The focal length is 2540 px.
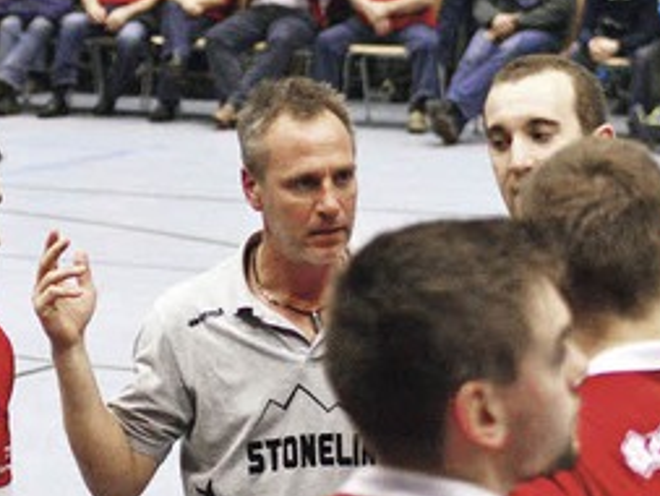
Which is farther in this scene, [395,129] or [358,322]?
[395,129]

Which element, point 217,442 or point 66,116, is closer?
point 217,442

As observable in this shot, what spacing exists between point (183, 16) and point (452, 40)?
82.9 inches

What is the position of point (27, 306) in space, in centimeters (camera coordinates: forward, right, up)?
(1262, -151, -29)

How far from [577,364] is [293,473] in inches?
69.3

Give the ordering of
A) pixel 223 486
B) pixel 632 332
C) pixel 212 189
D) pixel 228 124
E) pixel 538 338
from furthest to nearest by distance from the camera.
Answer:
pixel 228 124 → pixel 212 189 → pixel 223 486 → pixel 632 332 → pixel 538 338

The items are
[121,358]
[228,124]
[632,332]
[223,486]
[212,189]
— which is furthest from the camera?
[228,124]

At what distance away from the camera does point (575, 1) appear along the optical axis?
18.7 metres

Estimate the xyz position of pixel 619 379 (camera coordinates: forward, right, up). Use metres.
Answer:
(3.54, 0.40, -0.18)

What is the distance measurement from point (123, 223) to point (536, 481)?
455 inches

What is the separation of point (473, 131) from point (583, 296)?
51.3 ft

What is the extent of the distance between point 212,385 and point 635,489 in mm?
1422

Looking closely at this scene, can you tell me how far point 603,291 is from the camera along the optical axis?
3.60 meters

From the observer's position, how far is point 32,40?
2035 centimetres

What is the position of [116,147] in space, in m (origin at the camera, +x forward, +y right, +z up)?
(18.46, -1.56, 0.73)

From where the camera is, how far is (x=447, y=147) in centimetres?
1842

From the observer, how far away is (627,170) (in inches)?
143

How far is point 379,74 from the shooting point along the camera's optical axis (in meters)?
20.8

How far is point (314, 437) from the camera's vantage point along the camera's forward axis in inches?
185

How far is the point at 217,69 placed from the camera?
19530 millimetres

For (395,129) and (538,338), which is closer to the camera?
(538,338)

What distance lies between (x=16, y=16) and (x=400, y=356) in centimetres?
1798

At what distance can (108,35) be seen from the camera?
2054cm
